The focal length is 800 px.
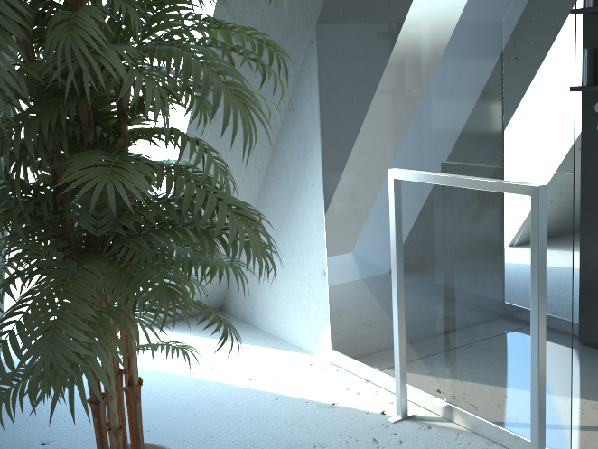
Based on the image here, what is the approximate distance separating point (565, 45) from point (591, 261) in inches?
56.2

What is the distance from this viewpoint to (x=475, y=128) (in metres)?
2.42

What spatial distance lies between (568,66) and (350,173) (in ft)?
3.50

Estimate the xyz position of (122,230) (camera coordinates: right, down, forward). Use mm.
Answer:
(-358, 13, 1628)

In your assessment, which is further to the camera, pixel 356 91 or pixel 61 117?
pixel 356 91

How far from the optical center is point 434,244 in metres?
2.65

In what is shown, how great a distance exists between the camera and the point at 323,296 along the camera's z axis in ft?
10.8

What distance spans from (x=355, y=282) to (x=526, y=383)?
0.87 m

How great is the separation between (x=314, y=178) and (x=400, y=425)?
105 centimetres

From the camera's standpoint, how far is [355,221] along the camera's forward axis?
3.02 meters

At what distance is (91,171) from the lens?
4.67 ft

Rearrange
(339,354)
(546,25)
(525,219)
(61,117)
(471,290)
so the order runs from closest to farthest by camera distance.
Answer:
(61,117) → (546,25) → (525,219) → (471,290) → (339,354)

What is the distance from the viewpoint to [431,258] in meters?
2.68

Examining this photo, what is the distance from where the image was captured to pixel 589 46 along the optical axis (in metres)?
3.14

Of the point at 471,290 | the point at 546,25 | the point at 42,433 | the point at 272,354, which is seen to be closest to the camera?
the point at 546,25

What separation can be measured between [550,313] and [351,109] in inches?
42.7

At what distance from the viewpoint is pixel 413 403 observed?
2867 millimetres

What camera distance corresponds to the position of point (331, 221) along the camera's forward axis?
316 cm

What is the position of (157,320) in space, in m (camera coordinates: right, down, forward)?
(-0.41, 0.28, 2.33)

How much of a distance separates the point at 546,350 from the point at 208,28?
1.32 m

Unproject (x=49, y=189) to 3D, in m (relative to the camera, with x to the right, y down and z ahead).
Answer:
(-0.54, -0.08, 1.75)

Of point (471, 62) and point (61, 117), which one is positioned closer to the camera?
point (61, 117)

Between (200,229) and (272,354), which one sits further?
(272,354)
